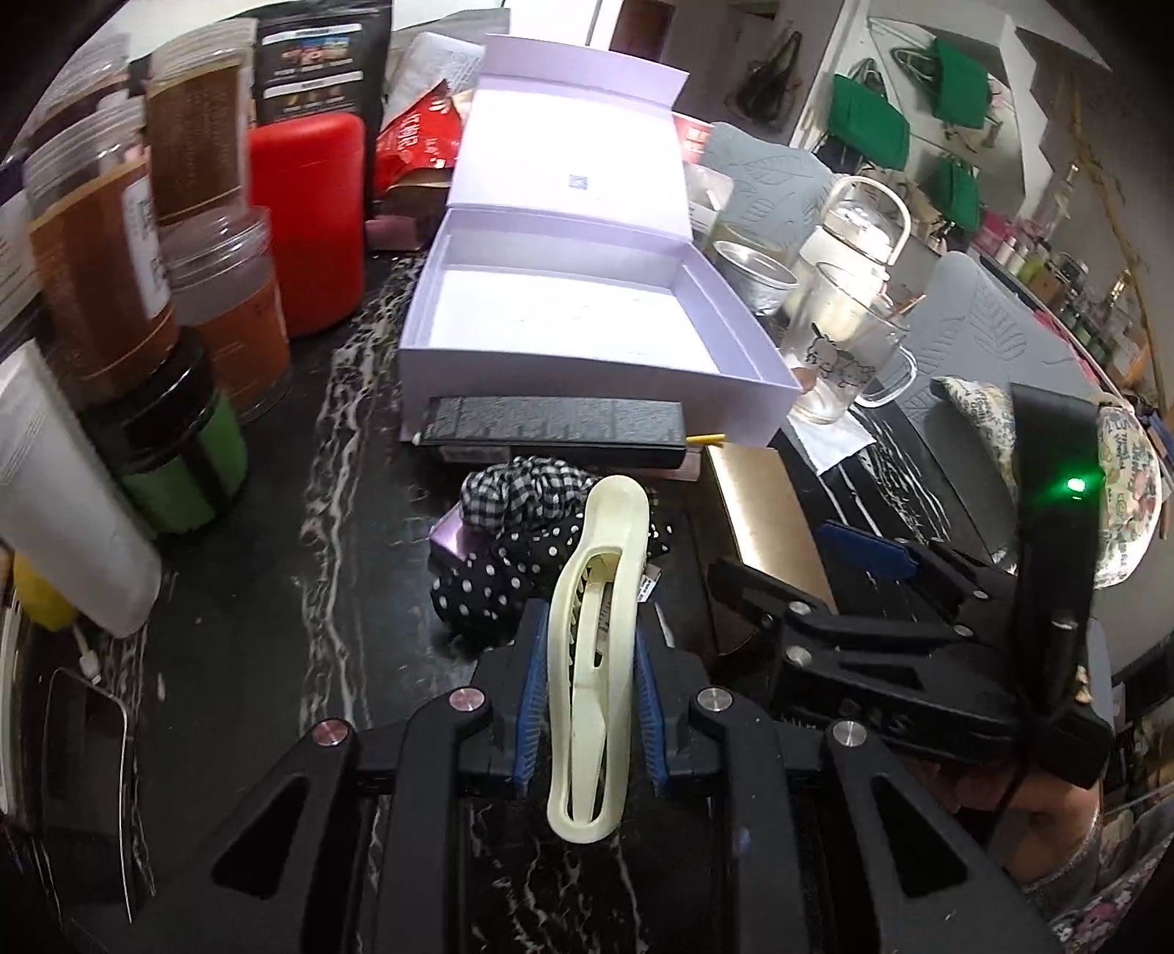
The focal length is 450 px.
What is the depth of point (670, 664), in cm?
9.5
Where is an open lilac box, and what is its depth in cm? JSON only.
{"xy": [587, 323], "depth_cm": 32.6}
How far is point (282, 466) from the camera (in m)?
0.196
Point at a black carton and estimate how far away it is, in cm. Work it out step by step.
Location: (551, 430)
Edges: (424, 423), (685, 437)
Span in the image = sqrt((685 - 424)^2 + (437 - 423)^2) = 261 px
Real span ≈ 11.6 cm
Distance = focal length * real span / span in the image = 450 * 11.6 / 261 = 20.0 cm
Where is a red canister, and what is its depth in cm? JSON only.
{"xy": [308, 219], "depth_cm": 19.8}
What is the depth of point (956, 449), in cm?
44.5
